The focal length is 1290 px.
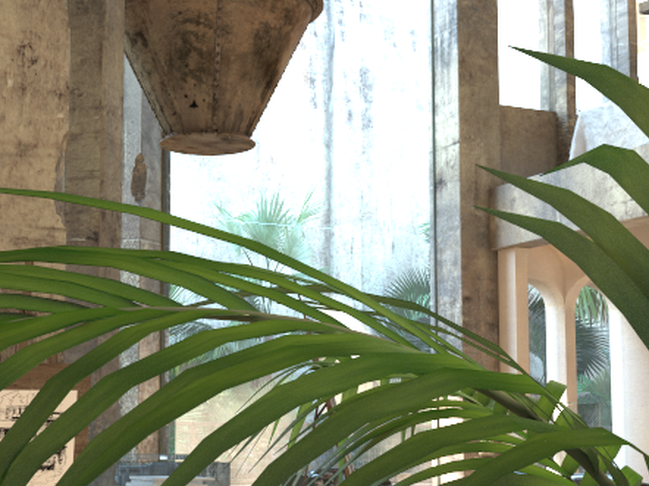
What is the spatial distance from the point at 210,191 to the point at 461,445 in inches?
2160

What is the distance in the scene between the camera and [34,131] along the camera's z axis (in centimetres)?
721

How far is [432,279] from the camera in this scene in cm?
5128

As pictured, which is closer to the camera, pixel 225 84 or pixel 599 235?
pixel 599 235

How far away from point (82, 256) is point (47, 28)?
704 centimetres

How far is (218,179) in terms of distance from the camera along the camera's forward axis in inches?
2192

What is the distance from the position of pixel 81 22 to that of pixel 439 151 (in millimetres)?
6985

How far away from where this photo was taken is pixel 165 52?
10.6m

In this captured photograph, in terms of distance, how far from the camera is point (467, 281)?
1480 cm

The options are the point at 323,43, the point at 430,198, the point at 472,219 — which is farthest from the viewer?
the point at 323,43

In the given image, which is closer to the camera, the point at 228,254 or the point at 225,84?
the point at 225,84

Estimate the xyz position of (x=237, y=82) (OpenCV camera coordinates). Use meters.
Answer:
(-0.73, -1.32, 10.69)

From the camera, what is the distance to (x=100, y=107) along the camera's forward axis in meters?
8.94

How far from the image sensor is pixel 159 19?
10.5 metres

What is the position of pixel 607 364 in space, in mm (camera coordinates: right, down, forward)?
(13298, 5794, 62046)

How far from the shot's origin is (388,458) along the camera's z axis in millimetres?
474

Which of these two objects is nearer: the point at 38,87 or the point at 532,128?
the point at 38,87

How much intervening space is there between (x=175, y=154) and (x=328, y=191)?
715 centimetres

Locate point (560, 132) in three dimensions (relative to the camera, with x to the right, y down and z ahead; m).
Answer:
(2.80, -1.31, 15.75)

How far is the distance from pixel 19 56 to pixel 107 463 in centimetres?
710

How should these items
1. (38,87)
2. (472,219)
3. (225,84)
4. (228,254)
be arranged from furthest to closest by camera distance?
(228,254) > (472,219) > (225,84) > (38,87)

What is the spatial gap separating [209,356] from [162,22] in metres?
42.5

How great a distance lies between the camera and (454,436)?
49 cm
